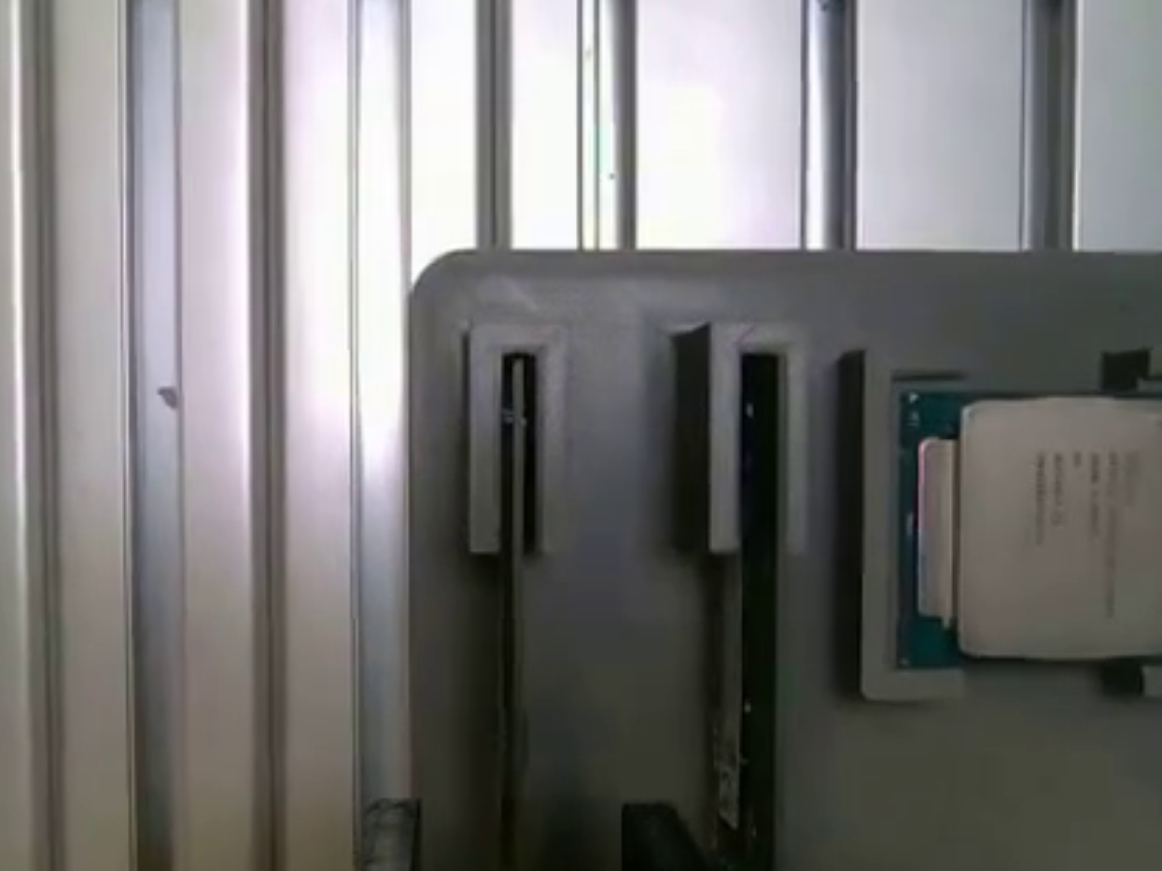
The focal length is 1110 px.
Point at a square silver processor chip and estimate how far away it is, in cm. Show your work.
Pixel: (1073, 483)
Opposite edges: (1072, 399), (1072, 659)
Apparent size = 659 - 399 = 260 px
Actual size ≈ 4.2 cm
Depth = focal length × actual size / apparent size = 1110 × 4.2 / 260 = 17.9 cm
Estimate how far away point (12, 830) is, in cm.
19.6
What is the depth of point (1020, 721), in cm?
19.0
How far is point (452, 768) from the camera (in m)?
0.19
